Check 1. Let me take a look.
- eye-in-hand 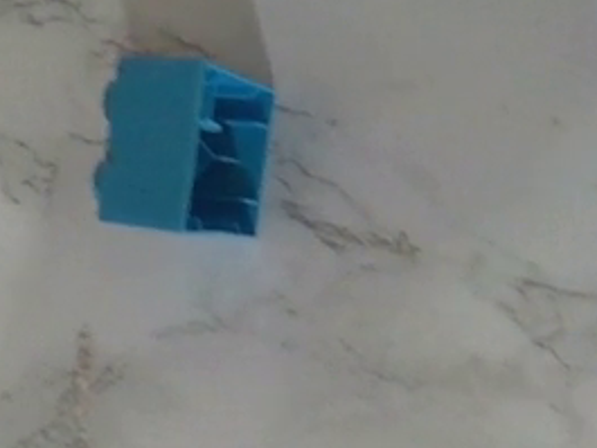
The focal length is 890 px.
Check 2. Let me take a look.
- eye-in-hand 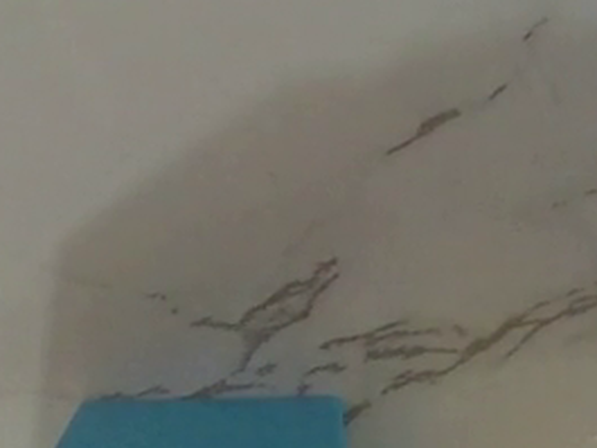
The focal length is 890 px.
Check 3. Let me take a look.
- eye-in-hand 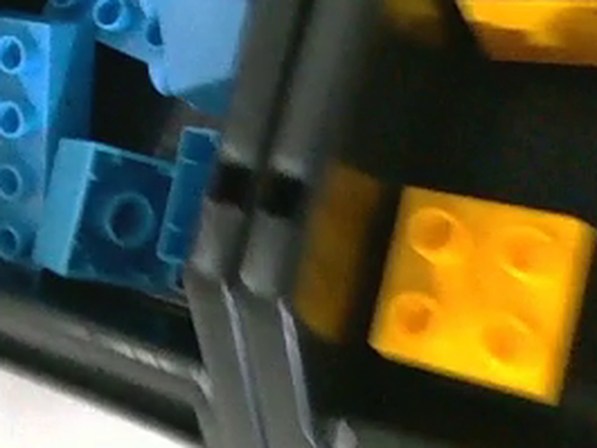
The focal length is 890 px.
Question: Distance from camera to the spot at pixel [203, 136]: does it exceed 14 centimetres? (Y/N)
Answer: Y.

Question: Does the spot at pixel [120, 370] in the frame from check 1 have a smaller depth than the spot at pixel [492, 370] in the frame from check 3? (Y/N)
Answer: N.

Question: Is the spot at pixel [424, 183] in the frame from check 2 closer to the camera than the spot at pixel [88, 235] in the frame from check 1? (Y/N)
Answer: Y.

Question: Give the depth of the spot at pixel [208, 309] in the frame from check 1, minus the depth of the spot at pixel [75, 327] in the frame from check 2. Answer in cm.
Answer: 8.5 centimetres.

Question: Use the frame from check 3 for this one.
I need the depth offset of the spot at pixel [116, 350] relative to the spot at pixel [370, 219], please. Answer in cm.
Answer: 2.6 centimetres.

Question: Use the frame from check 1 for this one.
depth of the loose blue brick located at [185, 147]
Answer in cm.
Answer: 15.7 centimetres.

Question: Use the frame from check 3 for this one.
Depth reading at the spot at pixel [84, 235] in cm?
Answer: 20.7 centimetres.

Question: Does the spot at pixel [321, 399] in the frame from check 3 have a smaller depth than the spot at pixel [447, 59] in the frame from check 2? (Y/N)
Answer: N.

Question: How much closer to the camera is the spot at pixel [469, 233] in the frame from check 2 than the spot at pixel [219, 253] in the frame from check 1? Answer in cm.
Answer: 8.8 centimetres.

